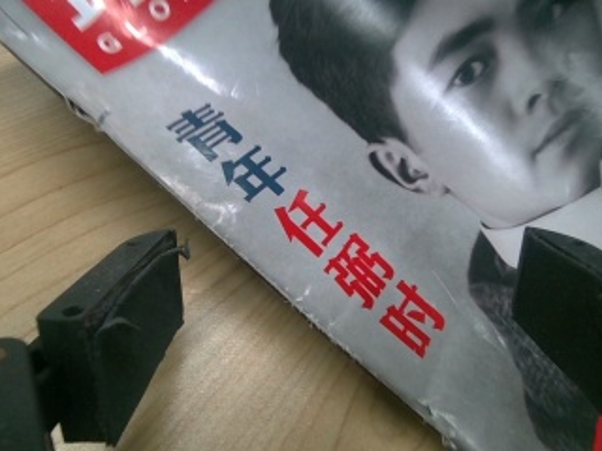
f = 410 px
Find the distance between the surface at (25, 138) and the surface at (230, 425).
[1] 113 millimeters
[2] 227 millimeters
[3] 160 millimeters
[1]
Find the distance between the surface at (228, 374) and the surface at (444, 414).
[1] 59 millimeters
[2] 31 millimeters
[1]
Find the distance between the surface at (565, 145) and the surface at (27, 245).
[1] 265 millimeters
[2] 527 millimeters
[3] 373 millimeters
[4] 188 millimeters
[4]
Depth estimate for the surface at (565, 145), please.
[1] 292 millimeters
[2] 45 millimeters
[3] 84 millimeters
[4] 156 millimeters
[4]
ok so the surface at (25, 138) and the surface at (27, 245), which one is further away from the camera in this shot
[1] the surface at (27, 245)
[2] the surface at (25, 138)
[2]
What's the range from the camera to the surface at (322, 354)?
[1] 115 millimeters
[2] 181 millimeters
[3] 285 millimeters
[4] 73 millimeters
[1]
Depth to the surface at (228, 374), please.
[1] 213 millimeters
[2] 106 millimeters
[2]
Would the surface at (230, 425) be more than 140 millimeters from the camera in this shot?
[1] Yes
[2] No
[2]
